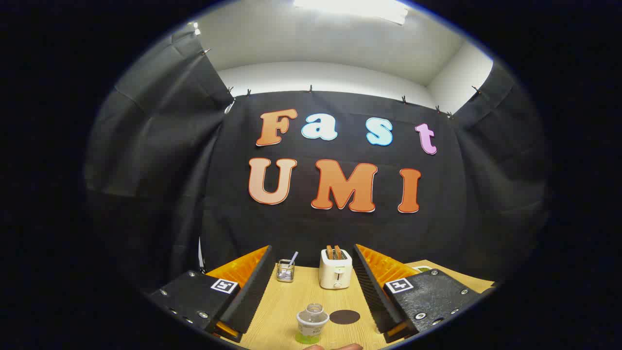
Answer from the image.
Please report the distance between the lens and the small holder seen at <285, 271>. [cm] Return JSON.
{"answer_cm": 52.7}
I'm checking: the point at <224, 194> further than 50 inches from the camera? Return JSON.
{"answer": false}
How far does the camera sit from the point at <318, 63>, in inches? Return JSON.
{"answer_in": 63.5}
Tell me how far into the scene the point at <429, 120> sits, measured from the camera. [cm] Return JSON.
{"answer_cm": 98.4}
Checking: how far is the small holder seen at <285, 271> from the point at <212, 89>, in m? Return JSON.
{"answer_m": 1.330}
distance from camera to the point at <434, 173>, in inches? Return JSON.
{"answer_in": 33.1}
